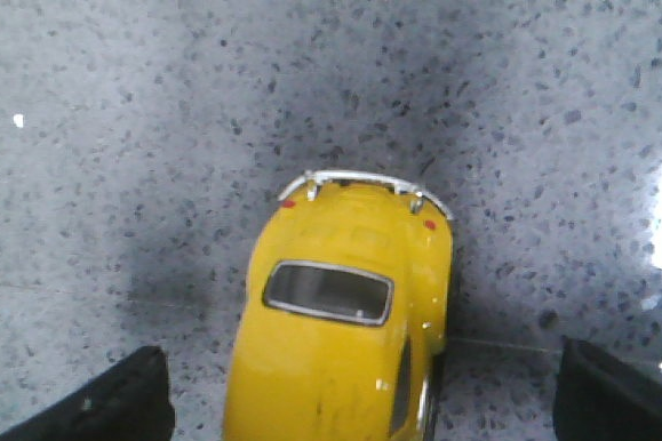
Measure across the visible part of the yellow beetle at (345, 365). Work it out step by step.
True span ≈ 4.2 cm
Edges: (233, 353), (433, 376)
Span in pixels = √((433 - 233)² + (376 - 353)²) = 201 px
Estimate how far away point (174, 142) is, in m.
0.15
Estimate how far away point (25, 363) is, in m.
0.17
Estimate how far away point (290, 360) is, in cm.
10.1
